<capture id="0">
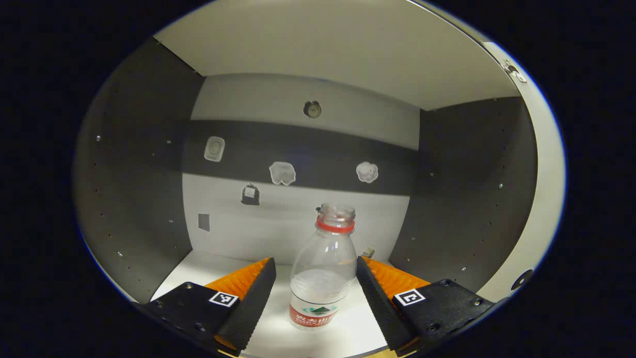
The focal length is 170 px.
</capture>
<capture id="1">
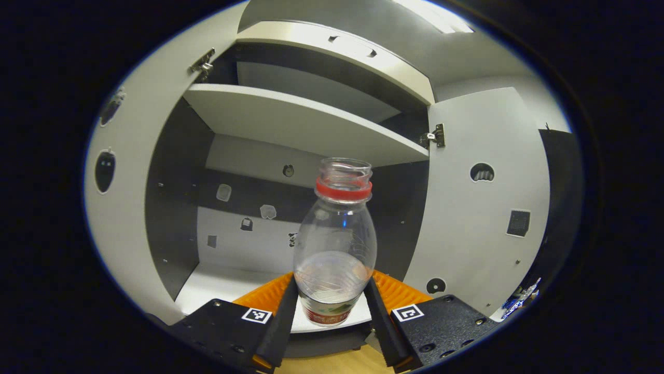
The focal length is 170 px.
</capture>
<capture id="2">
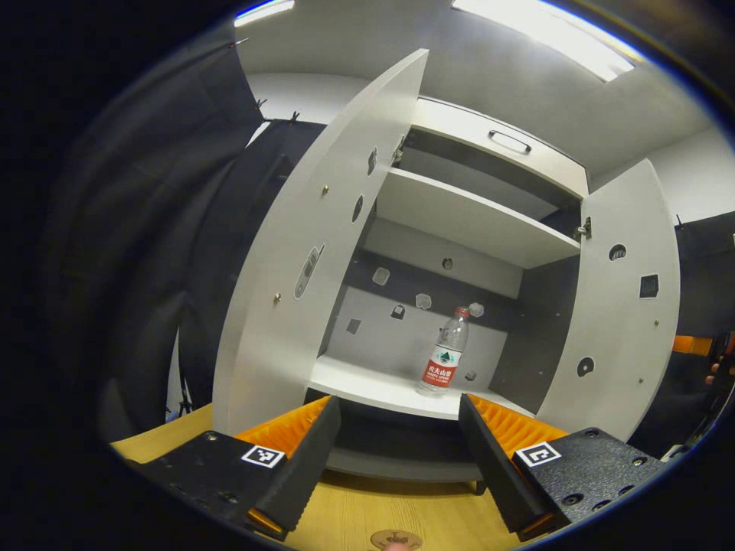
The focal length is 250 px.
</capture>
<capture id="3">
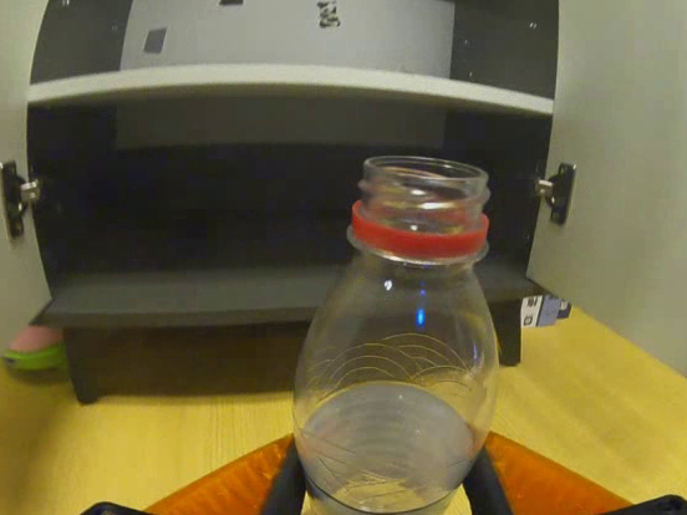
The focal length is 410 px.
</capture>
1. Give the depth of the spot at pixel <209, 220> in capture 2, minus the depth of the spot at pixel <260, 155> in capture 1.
32.3 centimetres
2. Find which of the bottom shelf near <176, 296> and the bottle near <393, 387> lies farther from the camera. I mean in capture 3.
the bottom shelf
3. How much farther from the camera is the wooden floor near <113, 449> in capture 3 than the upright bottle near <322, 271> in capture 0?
14.1 centimetres
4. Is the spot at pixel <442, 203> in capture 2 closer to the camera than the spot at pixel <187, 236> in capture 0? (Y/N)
N
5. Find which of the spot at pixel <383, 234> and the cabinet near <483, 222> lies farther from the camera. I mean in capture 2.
the spot at pixel <383, 234>
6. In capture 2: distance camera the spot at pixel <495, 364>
about 60.6 centimetres
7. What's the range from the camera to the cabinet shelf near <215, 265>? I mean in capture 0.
about 25.0 centimetres
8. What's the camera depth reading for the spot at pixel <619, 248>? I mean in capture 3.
about 25.5 centimetres
